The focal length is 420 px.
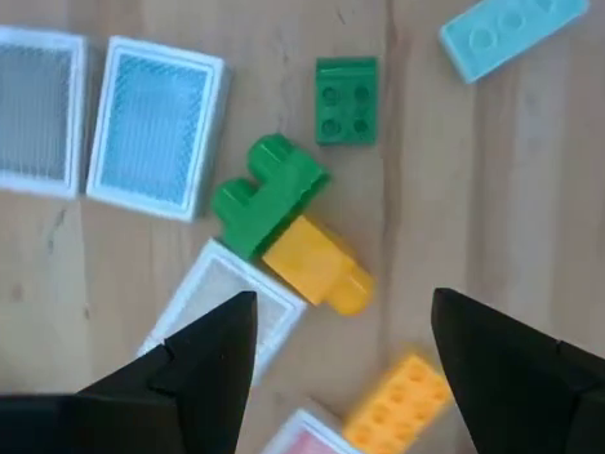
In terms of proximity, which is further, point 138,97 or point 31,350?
point 31,350

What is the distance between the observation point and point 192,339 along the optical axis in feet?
0.249

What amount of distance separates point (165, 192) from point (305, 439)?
0.166 m

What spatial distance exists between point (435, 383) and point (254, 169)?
0.152 meters

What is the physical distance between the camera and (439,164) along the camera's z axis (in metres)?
0.231

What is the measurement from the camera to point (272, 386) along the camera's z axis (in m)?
0.264

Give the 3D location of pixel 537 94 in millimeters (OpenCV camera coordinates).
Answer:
(124, -70, 219)

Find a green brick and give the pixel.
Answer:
(268, 197)

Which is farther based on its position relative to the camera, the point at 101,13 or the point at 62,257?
the point at 62,257

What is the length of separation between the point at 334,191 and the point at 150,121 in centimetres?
11.1

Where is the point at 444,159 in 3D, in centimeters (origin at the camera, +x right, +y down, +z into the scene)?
(7.8, -3.7, 23.1)

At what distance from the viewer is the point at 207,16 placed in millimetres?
238

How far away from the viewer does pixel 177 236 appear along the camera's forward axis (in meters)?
0.259

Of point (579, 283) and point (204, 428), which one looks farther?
point (579, 283)

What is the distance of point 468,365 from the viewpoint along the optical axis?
8.5 cm

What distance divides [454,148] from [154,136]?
167 millimetres

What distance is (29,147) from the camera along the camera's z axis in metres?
0.246

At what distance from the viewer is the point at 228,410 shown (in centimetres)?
8.1
